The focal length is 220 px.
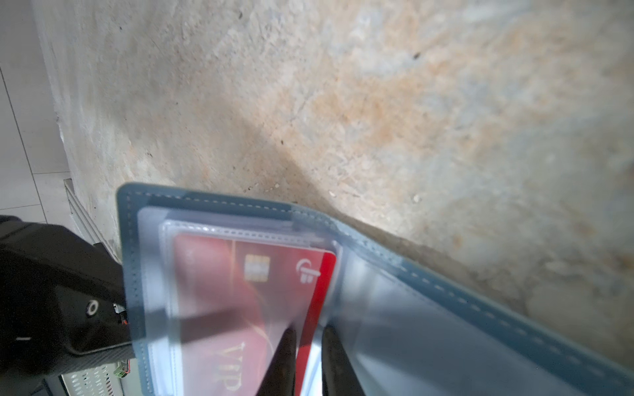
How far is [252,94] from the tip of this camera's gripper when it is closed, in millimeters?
100

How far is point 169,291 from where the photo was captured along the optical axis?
84 millimetres

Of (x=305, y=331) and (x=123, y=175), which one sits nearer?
(x=305, y=331)

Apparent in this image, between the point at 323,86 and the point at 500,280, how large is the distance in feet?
0.241

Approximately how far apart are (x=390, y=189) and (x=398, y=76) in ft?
0.096

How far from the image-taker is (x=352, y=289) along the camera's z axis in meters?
0.081

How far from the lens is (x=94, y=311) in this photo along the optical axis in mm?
106

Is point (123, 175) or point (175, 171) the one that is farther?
point (123, 175)

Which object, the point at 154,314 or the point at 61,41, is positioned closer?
the point at 154,314

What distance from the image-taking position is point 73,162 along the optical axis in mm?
367

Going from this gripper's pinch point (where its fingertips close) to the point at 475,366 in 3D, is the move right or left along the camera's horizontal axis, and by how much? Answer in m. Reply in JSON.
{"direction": "right", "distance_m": 0.048}

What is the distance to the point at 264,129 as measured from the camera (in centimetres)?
9.5

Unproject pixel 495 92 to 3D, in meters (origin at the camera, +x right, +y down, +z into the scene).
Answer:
(0.043, -0.026, 0.050)

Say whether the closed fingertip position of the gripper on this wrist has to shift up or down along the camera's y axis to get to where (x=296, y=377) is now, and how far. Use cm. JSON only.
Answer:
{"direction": "down", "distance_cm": 1.9}

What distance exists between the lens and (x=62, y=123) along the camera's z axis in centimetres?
34.4

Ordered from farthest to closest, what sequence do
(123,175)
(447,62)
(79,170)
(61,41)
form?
(79,170) → (61,41) → (123,175) → (447,62)

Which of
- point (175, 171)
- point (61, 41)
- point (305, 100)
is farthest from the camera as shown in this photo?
point (61, 41)

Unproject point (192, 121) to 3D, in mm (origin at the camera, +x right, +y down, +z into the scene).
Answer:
(-65, -49, 127)

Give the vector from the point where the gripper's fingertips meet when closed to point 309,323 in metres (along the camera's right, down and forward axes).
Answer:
(0.003, -0.008, -0.003)

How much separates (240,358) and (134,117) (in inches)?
7.31

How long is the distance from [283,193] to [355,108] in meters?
0.043

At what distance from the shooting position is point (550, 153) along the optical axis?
4.7 centimetres

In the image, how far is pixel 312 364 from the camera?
0.097 metres

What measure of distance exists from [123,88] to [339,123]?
0.198 meters

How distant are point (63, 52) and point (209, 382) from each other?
372 mm

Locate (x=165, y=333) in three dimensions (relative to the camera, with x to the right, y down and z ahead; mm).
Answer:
(-58, 46, 92)

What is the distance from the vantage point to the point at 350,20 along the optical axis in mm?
65
